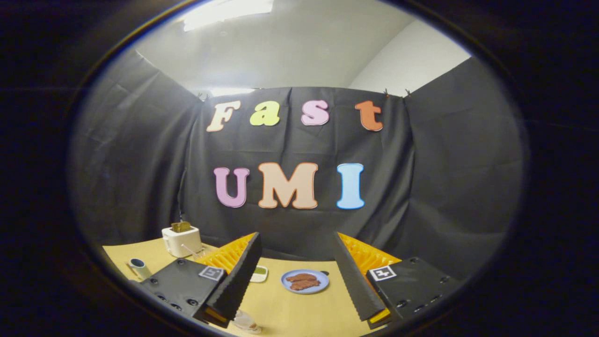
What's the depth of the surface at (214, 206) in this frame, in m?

0.954 meters

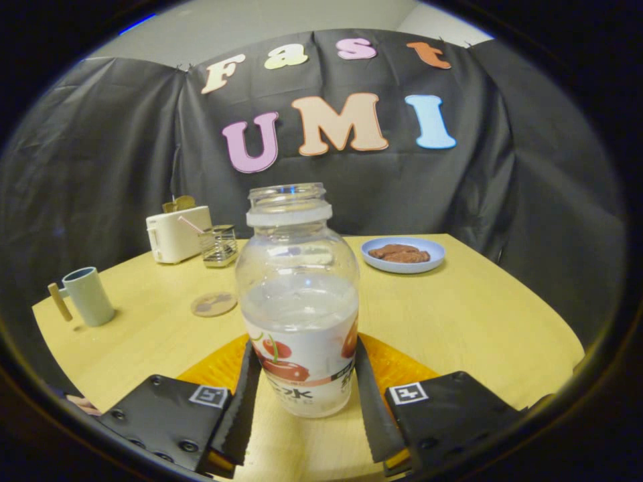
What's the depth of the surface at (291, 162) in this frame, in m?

0.836 meters

